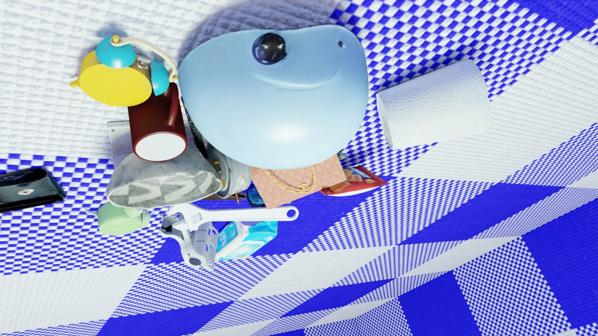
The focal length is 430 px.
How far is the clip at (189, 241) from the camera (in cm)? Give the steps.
Edge pixels: (159, 233), (216, 247)
Physical size ≈ 13.1 cm
Size in pixels = sqrt((216 - 159)^2 + (247 - 233)^2) = 59 px
Distance from the camera = focal length * physical size / size in pixels = 430 * 13.1 / 59 = 95.5 cm
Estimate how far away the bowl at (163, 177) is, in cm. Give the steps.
Edge pixels: (106, 191), (221, 183)
Physical size ≈ 19.0 cm
Size in pixels = sqrt((221 - 106)^2 + (191 - 183)^2) = 115 px
Distance from the camera = focal length * physical size / size in pixels = 430 * 19.0 / 115 = 71.0 cm
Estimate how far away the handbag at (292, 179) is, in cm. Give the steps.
Edge pixels: (256, 188), (344, 174)
Physical size ≈ 17.8 cm
Size in pixels = sqrt((344 - 256)^2 + (188 - 174)^2) = 89 px
Distance from the camera = focal length * physical size / size in pixels = 430 * 17.8 / 89 = 86.0 cm
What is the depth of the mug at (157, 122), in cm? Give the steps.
Edge pixels: (152, 93), (165, 160)
Physical size ≈ 9.6 cm
Size in pixels = sqrt((165 - 152)^2 + (160 - 93)^2) = 68 px
Distance from the camera = focal length * physical size / size in pixels = 430 * 9.6 / 68 = 60.7 cm
